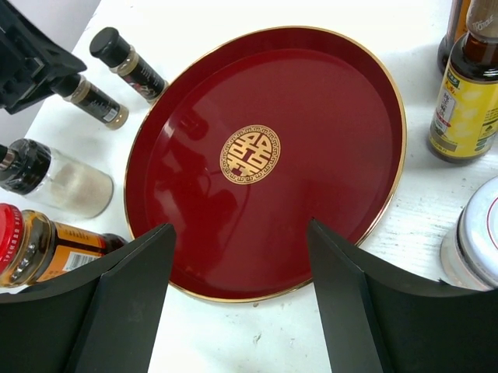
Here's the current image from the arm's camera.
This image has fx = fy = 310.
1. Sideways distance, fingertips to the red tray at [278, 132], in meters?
Right 0.036 m.
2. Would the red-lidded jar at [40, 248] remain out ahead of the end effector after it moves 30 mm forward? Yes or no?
Yes.
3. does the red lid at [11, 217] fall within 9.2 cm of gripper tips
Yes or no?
No.
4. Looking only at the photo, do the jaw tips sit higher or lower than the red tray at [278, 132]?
Lower.
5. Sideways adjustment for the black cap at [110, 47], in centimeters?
Left 14.9 cm.
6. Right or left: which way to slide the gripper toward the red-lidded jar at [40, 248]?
Left.
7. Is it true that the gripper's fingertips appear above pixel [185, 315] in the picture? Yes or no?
Yes.
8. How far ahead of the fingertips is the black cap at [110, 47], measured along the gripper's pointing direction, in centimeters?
25.6 cm.
